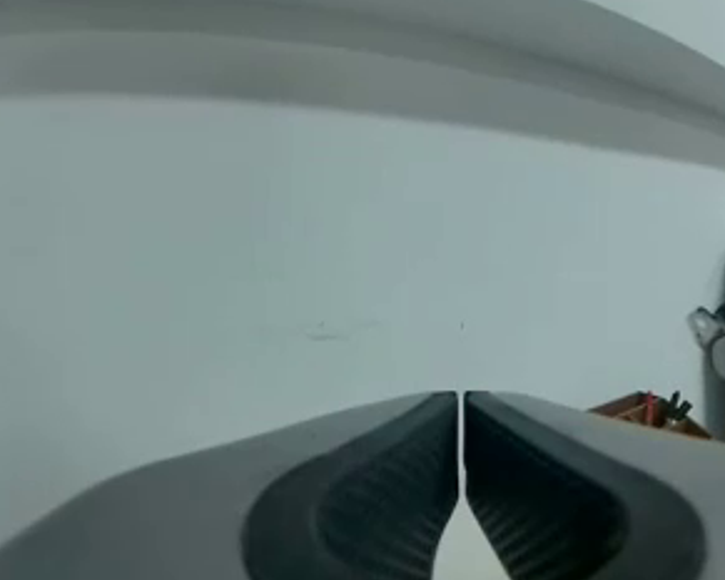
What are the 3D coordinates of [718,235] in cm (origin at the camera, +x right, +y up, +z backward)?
(82.4, 8.6, -63.2)

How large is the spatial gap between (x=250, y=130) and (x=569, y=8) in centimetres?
48.7

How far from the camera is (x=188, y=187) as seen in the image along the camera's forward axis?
0.454 metres

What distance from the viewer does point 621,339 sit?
579 millimetres

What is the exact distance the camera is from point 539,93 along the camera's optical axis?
0.528 m

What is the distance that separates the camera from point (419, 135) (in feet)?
1.633

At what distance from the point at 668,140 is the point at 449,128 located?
0.543m

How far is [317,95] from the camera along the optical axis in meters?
0.471

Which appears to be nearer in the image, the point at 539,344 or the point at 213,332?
the point at 213,332

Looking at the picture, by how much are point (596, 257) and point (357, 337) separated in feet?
1.376

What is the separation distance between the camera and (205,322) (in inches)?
18.33

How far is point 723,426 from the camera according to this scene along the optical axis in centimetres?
67.2

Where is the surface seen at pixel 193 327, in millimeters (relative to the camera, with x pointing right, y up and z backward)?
(-204, -49, -463)

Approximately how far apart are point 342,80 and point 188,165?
0.770 ft

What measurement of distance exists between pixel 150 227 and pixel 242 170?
0.133 meters

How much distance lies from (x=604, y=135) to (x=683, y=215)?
278 millimetres

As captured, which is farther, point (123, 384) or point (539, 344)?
point (539, 344)

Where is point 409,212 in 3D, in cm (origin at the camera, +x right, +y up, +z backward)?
(6.3, 10.4, -50.1)

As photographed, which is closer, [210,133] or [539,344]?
[210,133]

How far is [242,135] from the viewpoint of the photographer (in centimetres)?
45.9

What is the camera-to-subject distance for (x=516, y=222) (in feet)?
1.741
